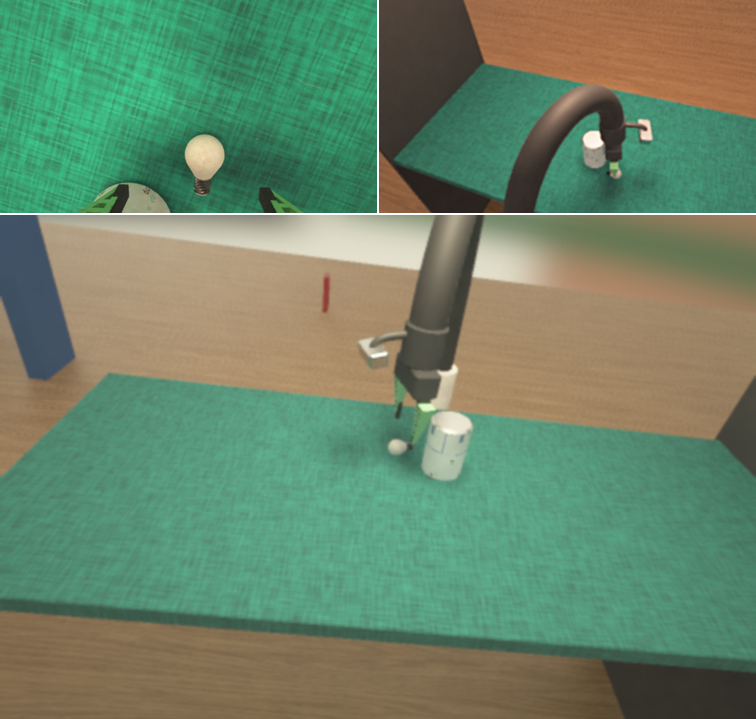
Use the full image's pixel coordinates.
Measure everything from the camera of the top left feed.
How deep is the bulb relative to the fingertips, in the gripper's pointing direction in centimetres? Tell me briefly. Answer: Approximately 3cm.
